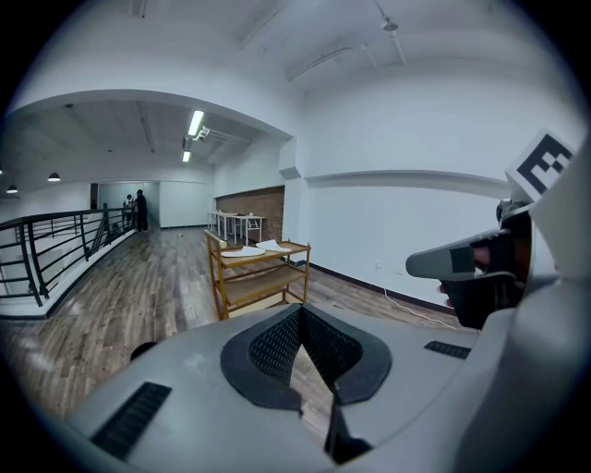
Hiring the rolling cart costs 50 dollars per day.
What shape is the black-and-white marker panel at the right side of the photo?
Square
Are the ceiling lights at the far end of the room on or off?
The long ceiling lights are on.
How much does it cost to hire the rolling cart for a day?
It costs 50 dollars per day.
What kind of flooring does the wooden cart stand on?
Wood-look plank flooring
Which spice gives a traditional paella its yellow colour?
Saffron
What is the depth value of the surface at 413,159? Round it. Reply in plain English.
The surface at 413,159 has a depth from the camera of 4 ft.
